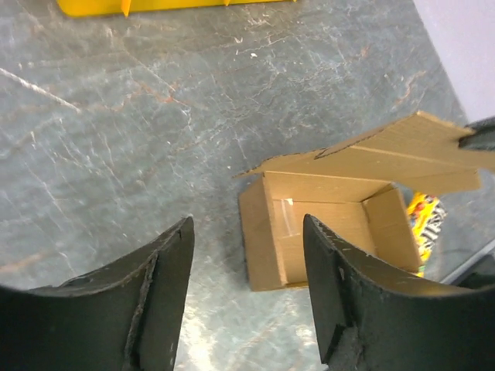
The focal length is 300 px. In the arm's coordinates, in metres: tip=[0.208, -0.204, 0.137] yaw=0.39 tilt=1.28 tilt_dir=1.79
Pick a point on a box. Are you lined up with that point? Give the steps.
Box: at (341, 183)
Going straight down, the gripper lands at: (174, 258)
Error right in the image ≈ 0.147 m
Error up in the image ≈ 0.077 m
Image right, in the arm's axes = (cos(yaw), sin(yaw)) = (cos(0.39), sin(0.39)) = (0.925, 0.380)
Image up, in the arm's axes = (-sin(yaw), cos(yaw)) = (-0.380, 0.925)
Move = error right · image right + error up · image up = 0.147 · (0.925, 0.380) + 0.077 · (-0.380, 0.925) = (0.107, 0.127) m
Goal = tip + move = (0.208, -0.204) + (0.107, 0.127) = (0.315, -0.077) m
Length of the move = √(0.107² + 0.127²) = 0.166 m
Lined up (within 0.02 m)? 0.166 ≥ 0.02, so no
